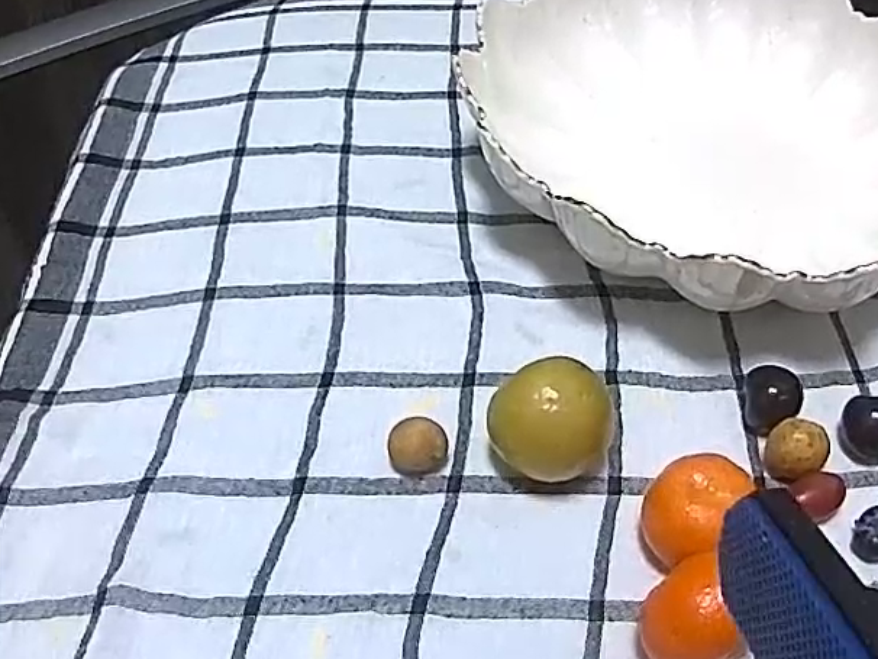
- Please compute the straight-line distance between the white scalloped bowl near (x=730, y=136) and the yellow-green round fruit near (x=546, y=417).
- 9.9 inches
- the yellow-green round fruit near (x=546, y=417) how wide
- 1.9 inches
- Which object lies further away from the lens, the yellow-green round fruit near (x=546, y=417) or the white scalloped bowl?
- the white scalloped bowl
